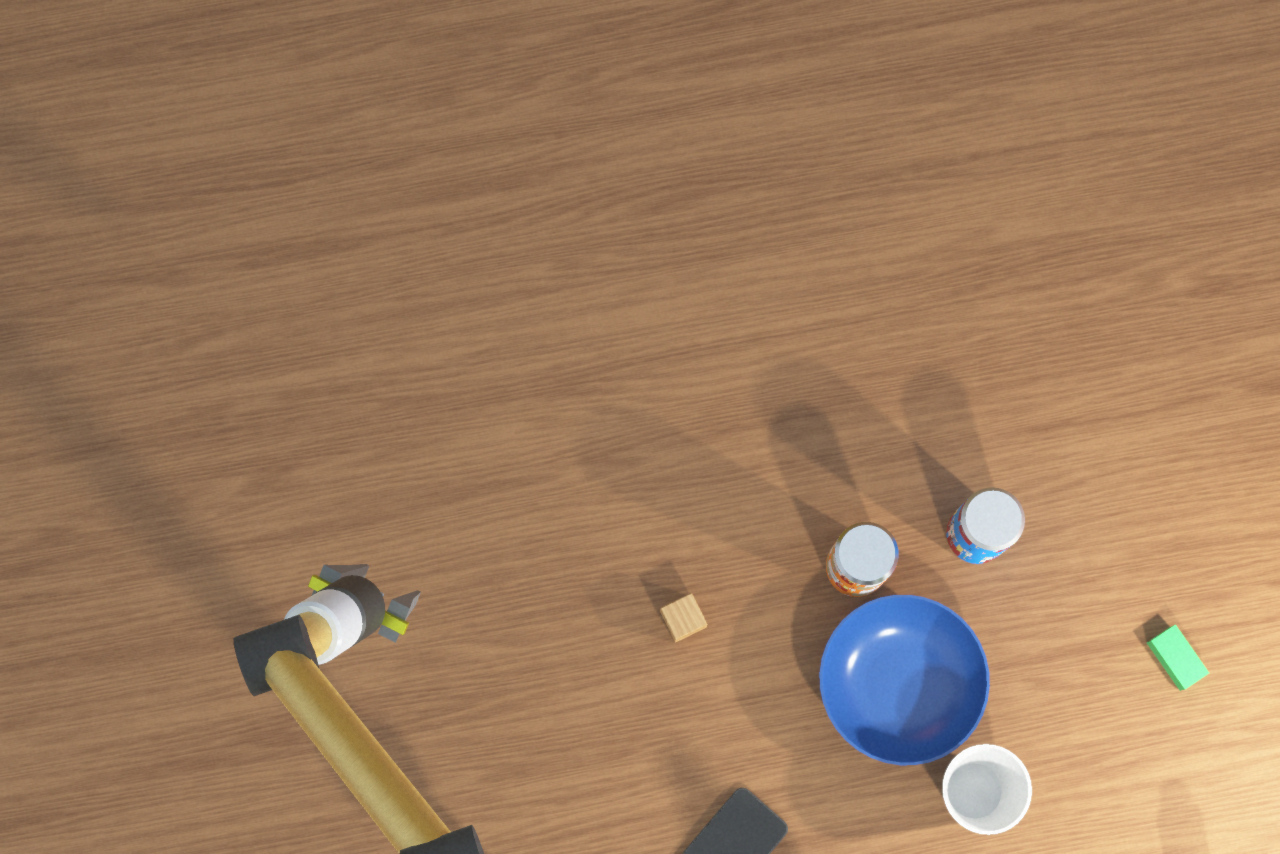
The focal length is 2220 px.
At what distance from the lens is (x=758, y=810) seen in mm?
2354

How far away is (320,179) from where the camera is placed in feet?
8.16

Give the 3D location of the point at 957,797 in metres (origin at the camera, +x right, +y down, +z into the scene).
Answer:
(0.337, 0.394, 2.360)

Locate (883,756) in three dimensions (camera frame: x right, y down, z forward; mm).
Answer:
(256, 346, 2335)

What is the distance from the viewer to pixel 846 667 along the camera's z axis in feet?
7.80

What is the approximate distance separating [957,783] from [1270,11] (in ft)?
3.10

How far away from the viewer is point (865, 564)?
2287 mm

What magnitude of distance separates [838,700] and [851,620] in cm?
8.7

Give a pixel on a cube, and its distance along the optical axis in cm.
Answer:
(683, 617), 236.1 cm

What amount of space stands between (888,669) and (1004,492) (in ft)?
0.78

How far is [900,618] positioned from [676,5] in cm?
73.9

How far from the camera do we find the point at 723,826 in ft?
7.71

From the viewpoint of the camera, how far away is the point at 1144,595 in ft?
7.88

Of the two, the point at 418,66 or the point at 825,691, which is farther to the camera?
the point at 418,66

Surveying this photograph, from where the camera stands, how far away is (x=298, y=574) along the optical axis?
94.80 inches

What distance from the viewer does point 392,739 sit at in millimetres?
2376
